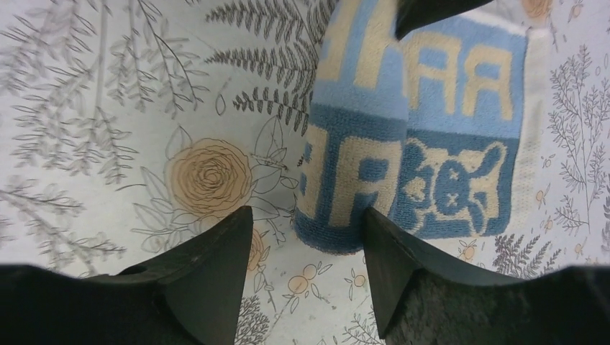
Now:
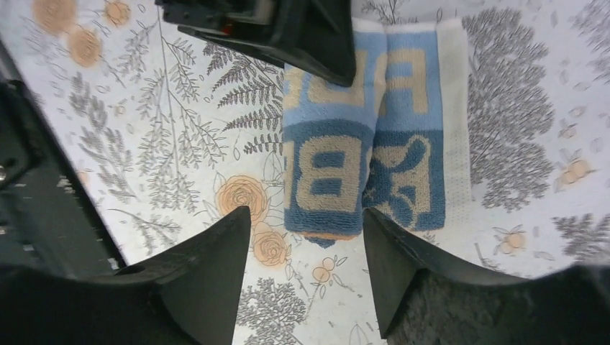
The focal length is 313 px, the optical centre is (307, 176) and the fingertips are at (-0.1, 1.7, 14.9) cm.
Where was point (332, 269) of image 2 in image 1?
[312, 277]
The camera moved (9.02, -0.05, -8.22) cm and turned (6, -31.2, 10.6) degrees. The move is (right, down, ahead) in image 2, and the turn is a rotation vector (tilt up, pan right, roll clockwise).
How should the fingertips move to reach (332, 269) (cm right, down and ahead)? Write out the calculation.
In image 1: (312, 277)
Lens distortion: small
With the camera's turn undone = (312, 277) rotated by (-6, 31.2, -10.6) degrees = (537, 319)
Parallax in x = 537 - 332 = 205 px
Pixels from centre = 537 - 307 = 230 px
Depth = (focal length * move right - pixels from centre * move ahead) / parallax = (313 * 9.02 - 230 * (-8.22)) / 205 = (2823.26 - (-1890.6)) / 205 = 4713.86 / 205 = 23.0 cm
Right of the camera = (x - centre x) * depth / focal length = (332 - 307) * 23.0 / 313 = 1.8 cm
Down from the camera = (y - centre y) * depth / focal length = (269 - 176) * 23.0 / 313 = 6.8 cm
Offset = (right, down, depth) - fingertips = (1.8, 6.8, 23.0) - (-0.1, 1.7, 14.9) = (1.9, 5.1, 8.1) cm
If I closed now, would that point be between the fingertips? no
